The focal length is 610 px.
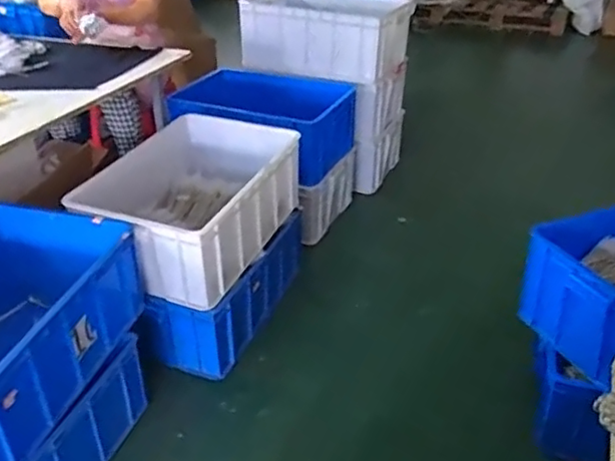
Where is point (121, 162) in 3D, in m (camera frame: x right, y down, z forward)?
(-0.515, -0.187, 1.686)

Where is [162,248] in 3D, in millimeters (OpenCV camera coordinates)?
(-345, 42, 1449)

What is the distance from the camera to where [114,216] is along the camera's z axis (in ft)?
4.928

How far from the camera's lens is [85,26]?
1.882 m

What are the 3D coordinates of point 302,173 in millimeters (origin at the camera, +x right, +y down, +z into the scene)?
(-15, -183, 1970)

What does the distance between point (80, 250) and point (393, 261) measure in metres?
1.254

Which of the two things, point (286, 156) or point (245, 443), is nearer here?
point (245, 443)

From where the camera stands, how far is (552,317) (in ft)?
4.493

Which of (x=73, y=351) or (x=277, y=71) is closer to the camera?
(x=73, y=351)

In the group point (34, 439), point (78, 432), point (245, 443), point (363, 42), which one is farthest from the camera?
point (363, 42)

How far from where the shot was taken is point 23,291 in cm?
147.5

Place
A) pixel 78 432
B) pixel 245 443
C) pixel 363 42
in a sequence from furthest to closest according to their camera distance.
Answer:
1. pixel 363 42
2. pixel 245 443
3. pixel 78 432

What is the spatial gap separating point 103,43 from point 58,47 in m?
0.142

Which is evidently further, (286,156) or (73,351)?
(286,156)

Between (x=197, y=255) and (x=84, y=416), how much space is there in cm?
42.7

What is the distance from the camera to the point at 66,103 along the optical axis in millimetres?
1535

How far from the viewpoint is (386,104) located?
2.392 m

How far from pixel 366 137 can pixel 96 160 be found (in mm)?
992

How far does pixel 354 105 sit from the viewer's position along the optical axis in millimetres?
2232

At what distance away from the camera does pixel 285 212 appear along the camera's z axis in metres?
1.850

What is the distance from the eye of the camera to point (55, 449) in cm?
123.6

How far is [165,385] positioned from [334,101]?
3.600 feet

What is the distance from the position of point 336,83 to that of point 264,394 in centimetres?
116.5
